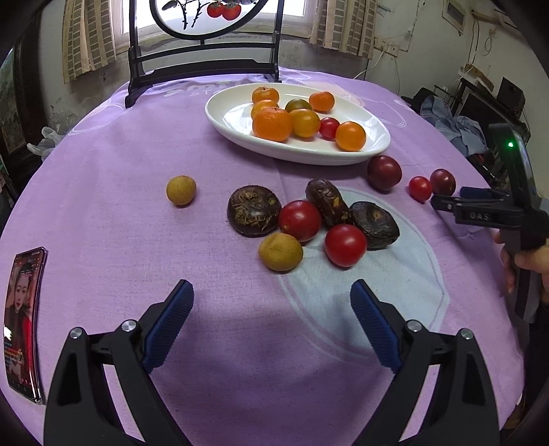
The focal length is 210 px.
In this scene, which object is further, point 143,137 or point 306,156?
point 143,137

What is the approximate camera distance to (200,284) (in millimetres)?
131

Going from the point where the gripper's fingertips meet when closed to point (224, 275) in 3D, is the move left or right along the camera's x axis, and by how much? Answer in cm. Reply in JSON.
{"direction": "left", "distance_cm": 3.1}

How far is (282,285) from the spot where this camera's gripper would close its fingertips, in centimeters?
1.1

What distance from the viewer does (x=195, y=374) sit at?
9.5 cm

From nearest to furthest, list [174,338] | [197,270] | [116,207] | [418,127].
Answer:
[174,338] → [197,270] → [116,207] → [418,127]

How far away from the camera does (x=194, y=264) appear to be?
14.0 centimetres

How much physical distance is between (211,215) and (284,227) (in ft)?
0.21

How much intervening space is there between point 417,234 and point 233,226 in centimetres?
17.7

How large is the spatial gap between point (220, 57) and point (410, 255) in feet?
3.78

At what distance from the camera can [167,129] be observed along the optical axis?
250 mm

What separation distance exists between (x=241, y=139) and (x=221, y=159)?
0.04m

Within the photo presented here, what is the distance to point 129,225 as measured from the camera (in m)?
0.15

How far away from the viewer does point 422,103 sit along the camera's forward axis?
801mm

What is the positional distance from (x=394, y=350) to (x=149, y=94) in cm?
59.3

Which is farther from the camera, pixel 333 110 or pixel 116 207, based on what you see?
pixel 333 110

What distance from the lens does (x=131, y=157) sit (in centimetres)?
20.8

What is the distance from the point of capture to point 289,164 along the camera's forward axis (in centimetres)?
21.7

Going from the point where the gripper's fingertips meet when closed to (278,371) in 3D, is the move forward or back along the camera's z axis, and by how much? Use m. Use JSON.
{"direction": "back", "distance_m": 0.029}

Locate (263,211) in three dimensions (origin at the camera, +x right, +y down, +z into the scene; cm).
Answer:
(-0.6, -1.1, 15.2)

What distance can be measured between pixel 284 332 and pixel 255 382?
0.120 feet

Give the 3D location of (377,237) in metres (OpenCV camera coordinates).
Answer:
(0.081, 0.009, 0.146)

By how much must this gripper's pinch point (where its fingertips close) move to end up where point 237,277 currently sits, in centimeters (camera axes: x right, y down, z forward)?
(-2.2, 0.0, 0.7)

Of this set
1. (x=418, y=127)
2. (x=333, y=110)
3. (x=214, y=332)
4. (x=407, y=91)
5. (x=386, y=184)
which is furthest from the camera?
(x=407, y=91)

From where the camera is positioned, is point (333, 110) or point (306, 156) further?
point (333, 110)

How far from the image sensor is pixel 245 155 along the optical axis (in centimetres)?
22.0

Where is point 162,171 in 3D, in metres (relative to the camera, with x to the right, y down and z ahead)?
(-0.114, -0.057, 0.196)
